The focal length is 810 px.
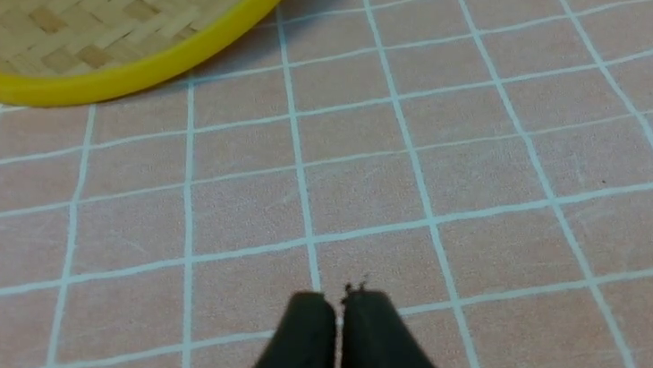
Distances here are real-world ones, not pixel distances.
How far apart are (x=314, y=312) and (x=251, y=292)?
19.5 centimetres

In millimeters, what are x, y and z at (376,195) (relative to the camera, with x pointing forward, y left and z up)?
(326, -20, -5)

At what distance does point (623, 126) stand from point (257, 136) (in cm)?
15.7

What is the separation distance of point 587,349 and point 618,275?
3.4cm

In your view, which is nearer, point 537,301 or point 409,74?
point 537,301

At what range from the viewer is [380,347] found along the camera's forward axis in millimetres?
97

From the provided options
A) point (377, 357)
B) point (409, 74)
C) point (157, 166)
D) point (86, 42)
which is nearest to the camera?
point (377, 357)

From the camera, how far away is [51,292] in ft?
1.013

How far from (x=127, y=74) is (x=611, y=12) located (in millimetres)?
237

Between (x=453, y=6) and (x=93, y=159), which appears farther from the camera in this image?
(x=453, y=6)

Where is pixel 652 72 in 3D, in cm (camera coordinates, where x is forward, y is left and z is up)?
(36.1, -14.5, 5.0)

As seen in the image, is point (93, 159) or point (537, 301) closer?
point (537, 301)

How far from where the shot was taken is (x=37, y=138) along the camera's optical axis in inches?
14.82

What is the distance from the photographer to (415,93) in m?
0.370

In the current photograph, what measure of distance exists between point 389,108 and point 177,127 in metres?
0.098

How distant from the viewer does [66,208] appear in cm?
34.0

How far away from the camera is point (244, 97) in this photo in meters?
0.382

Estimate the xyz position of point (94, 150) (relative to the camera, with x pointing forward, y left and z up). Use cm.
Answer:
(36.6, 10.5, 1.5)

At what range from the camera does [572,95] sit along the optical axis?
0.357 metres

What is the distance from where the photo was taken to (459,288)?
290mm

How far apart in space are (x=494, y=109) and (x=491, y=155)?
0.030 meters

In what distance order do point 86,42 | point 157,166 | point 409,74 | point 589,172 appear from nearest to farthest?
1. point 589,172
2. point 157,166
3. point 409,74
4. point 86,42

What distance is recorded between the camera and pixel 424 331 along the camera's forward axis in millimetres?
279
